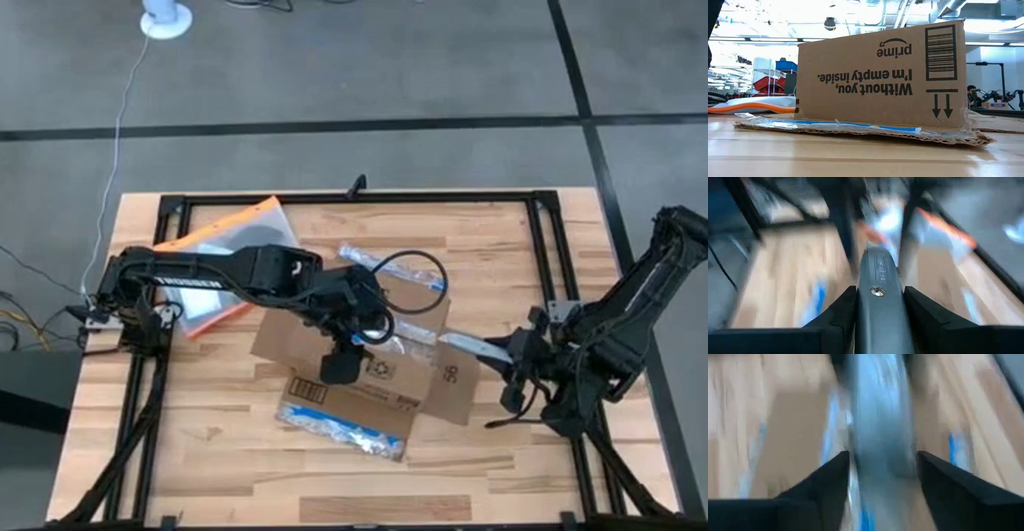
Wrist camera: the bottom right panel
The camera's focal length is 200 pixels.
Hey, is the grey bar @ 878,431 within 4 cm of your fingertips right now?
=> yes
